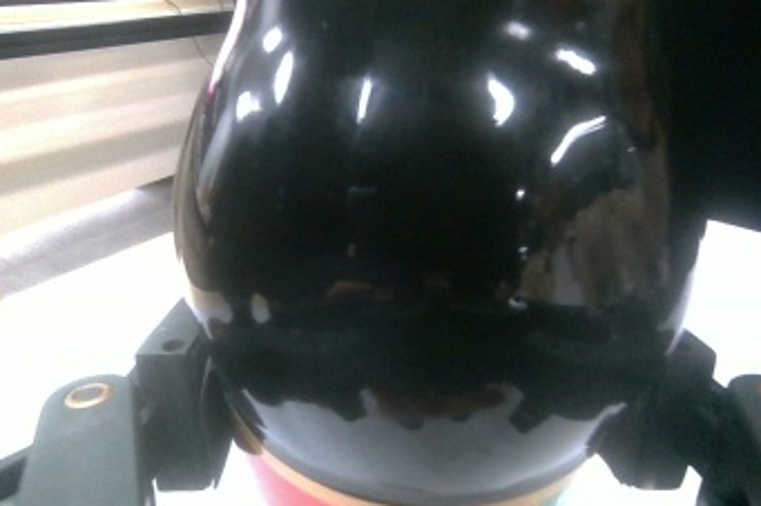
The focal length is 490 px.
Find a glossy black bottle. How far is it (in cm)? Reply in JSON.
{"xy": [438, 221], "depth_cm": 4.7}
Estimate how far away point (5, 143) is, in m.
1.20
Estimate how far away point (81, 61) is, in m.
1.28
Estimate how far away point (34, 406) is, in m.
0.23
